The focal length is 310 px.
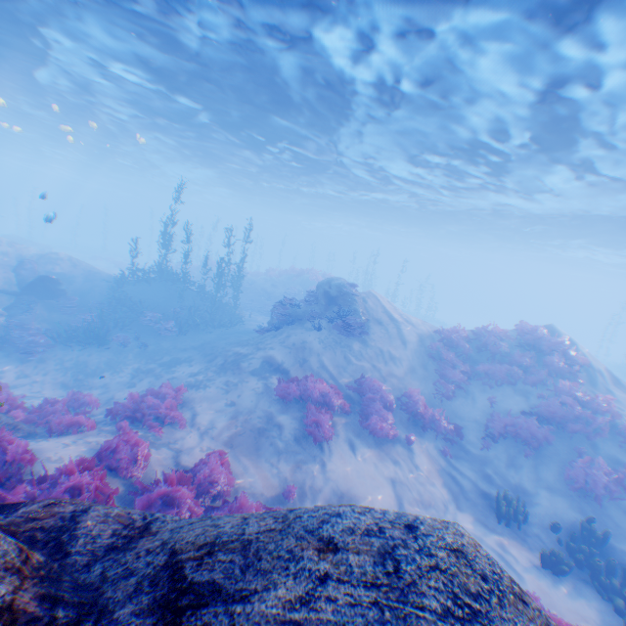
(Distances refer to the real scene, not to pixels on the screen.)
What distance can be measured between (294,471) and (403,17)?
13.2 metres

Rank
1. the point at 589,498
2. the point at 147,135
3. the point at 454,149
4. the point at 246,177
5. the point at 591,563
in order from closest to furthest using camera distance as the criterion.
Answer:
the point at 591,563 → the point at 589,498 → the point at 454,149 → the point at 147,135 → the point at 246,177

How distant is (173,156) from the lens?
102 feet

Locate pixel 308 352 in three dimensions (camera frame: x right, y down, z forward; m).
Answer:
(-0.20, 1.76, 13.87)

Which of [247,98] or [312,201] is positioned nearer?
[247,98]

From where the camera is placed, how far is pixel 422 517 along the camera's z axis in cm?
286

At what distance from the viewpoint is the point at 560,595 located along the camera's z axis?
7.39 metres

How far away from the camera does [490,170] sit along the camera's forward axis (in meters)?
18.6

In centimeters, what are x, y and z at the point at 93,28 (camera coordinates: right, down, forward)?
(-864, -1118, 1232)

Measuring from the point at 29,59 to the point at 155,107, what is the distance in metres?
5.76

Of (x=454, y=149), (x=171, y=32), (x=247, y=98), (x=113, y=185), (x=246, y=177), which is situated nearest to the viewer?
(x=171, y=32)

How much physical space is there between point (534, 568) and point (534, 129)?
618 inches

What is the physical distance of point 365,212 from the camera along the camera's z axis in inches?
1602

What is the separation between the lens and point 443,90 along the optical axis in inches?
466

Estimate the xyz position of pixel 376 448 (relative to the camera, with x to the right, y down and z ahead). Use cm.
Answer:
(210, 451, 1043)

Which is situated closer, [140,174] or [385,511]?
[385,511]

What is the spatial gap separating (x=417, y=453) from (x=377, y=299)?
8.56m

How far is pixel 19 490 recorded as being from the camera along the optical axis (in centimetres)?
475

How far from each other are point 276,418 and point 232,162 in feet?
85.0

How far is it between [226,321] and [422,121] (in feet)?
53.8

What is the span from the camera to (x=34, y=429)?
8.50 m

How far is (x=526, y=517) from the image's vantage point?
9.59 m

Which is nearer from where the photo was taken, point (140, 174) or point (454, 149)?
point (454, 149)
